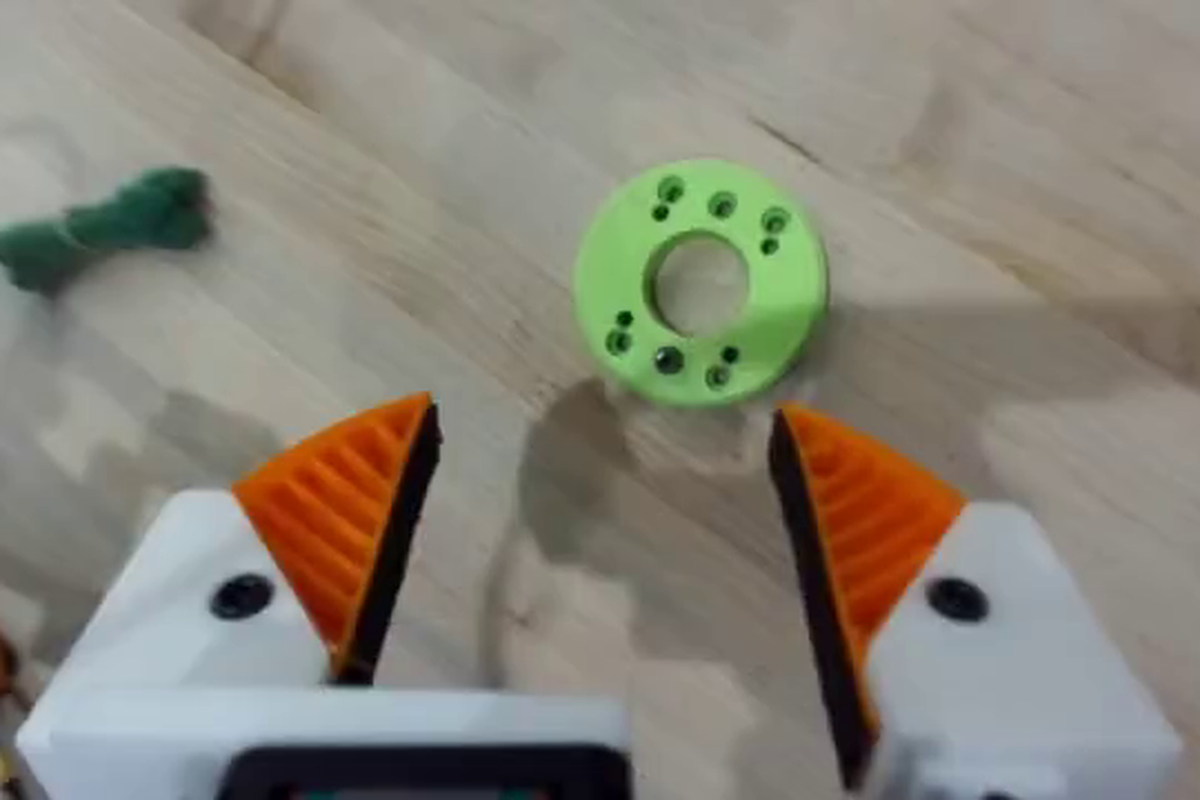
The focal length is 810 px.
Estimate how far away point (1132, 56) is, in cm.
27.1
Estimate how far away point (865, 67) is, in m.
0.290
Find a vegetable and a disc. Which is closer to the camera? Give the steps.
Vegetable: pixel (92, 223), depth ~ 33.5 cm
Disc: pixel (698, 278), depth ~ 30.3 cm
Compare the depths: 30.3 < 33.5
Answer: disc
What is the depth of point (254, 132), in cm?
34.6
